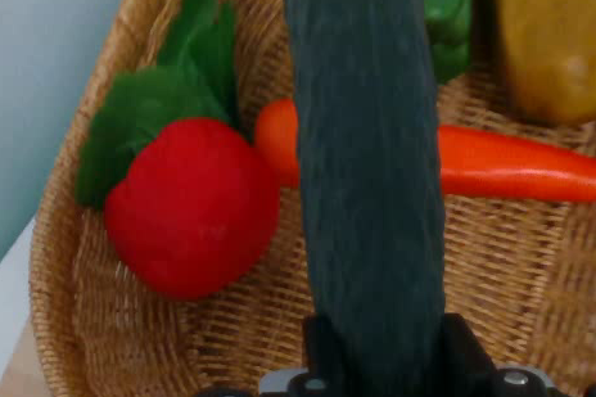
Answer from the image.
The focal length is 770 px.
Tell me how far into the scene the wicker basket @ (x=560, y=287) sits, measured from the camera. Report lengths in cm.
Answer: 36.5 centimeters
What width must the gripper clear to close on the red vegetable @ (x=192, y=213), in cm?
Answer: 7.9 centimeters
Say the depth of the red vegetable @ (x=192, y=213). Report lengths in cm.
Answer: 34.5 centimeters
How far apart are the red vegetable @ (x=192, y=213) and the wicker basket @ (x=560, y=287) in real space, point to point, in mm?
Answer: 175 millimeters
